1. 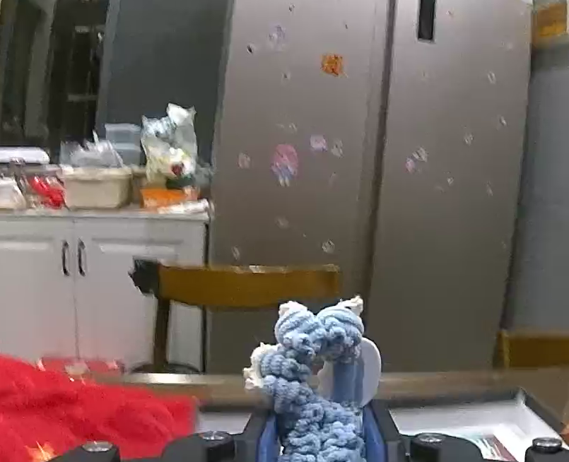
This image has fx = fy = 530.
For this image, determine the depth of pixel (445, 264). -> 5.1 feet
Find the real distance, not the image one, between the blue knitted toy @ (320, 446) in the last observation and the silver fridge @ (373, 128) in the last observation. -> 4.6 feet
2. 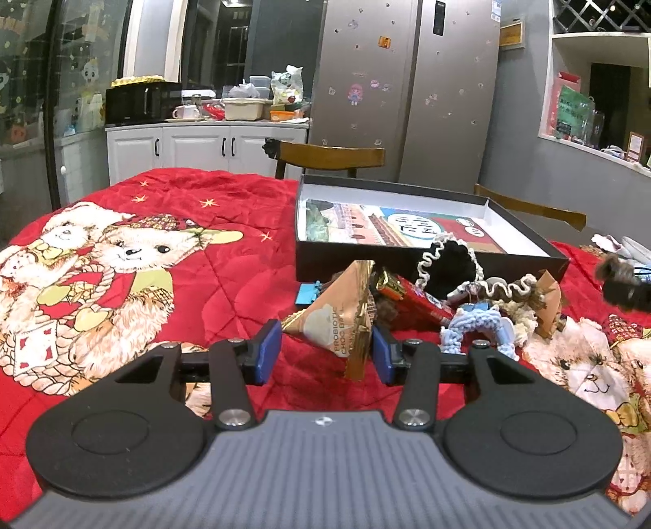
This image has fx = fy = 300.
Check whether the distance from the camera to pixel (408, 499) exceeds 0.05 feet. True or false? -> true
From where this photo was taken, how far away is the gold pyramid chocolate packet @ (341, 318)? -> 0.5 feet
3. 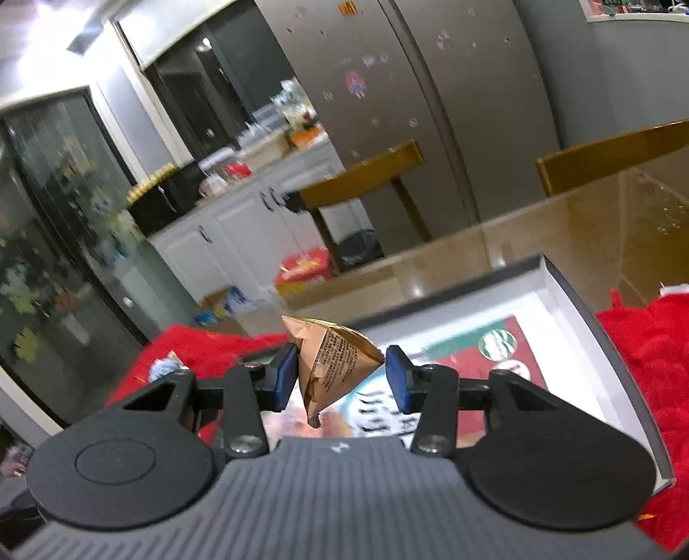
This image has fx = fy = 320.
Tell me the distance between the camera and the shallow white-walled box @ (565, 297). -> 0.7 feet
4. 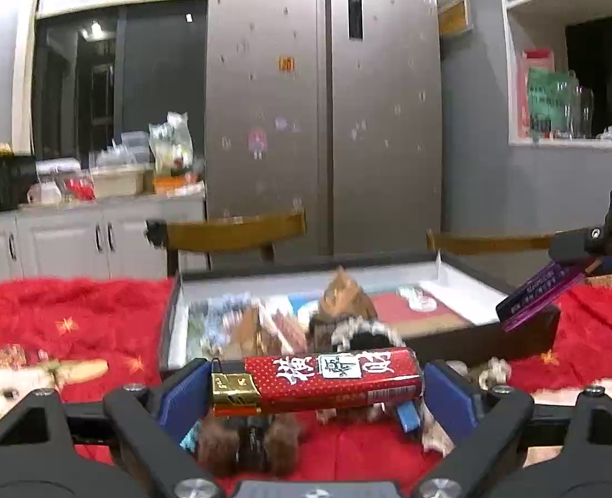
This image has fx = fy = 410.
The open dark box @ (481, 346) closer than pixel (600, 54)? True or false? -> true
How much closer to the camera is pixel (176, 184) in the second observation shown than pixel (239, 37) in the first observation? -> 3.0 feet
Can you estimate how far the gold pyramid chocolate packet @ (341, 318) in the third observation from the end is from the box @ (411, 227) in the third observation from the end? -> 0.9 feet
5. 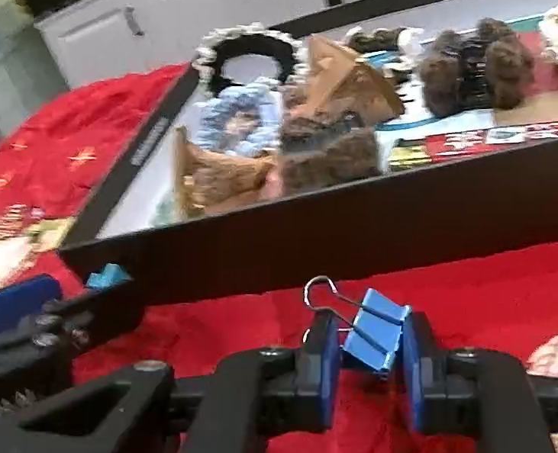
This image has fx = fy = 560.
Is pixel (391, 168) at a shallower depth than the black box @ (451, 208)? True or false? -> false
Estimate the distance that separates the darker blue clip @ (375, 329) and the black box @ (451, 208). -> 0.2 feet
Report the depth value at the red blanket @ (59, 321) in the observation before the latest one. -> 1.3 feet
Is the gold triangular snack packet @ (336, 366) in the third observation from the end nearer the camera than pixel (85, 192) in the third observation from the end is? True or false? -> true
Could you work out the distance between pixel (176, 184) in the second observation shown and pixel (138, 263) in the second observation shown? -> 0.8 feet
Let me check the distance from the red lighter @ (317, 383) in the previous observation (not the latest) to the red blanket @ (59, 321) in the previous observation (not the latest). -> 1.3 feet
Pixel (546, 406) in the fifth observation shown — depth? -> 0.3 feet
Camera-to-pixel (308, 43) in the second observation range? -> 5.8 feet
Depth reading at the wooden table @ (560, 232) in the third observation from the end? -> 1.1 feet
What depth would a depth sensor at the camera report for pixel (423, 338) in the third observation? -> 0.9 feet
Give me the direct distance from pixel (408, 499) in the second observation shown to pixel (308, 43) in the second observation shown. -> 7.6 feet
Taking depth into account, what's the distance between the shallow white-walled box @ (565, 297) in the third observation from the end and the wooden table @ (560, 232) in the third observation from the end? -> 0.5 feet
